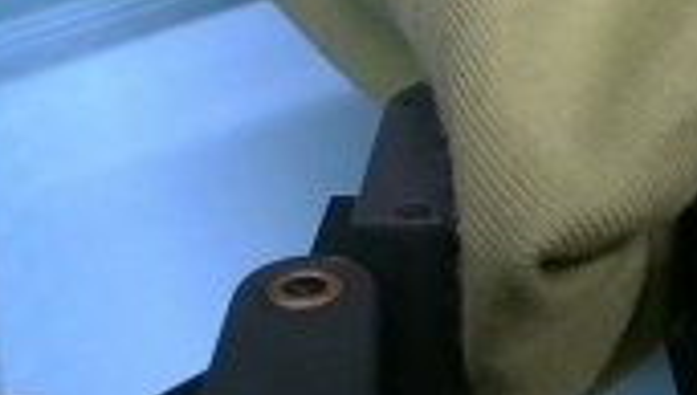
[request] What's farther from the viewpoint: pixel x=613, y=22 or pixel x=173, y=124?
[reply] Pixel x=173, y=124.
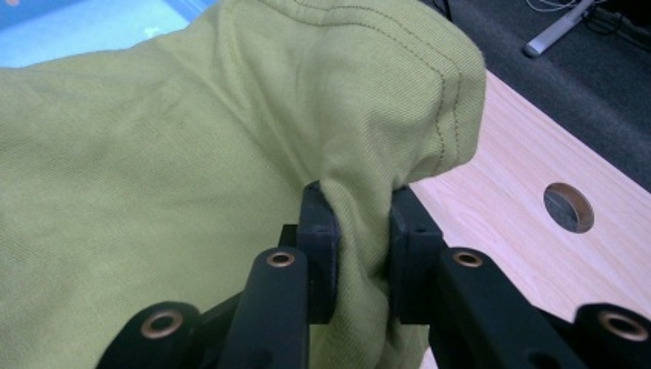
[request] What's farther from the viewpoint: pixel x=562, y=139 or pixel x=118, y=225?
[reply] Pixel x=562, y=139.
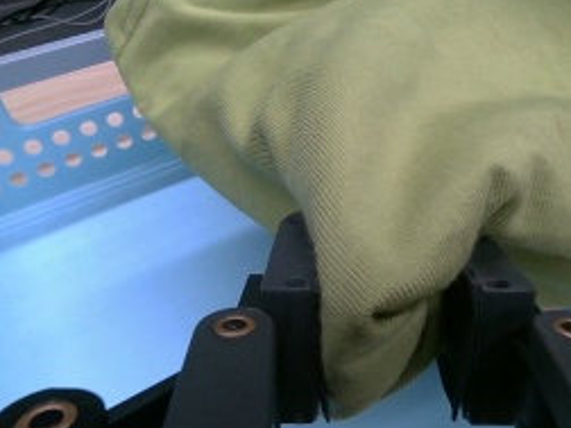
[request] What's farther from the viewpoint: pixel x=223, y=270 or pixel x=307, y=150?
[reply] Pixel x=223, y=270.
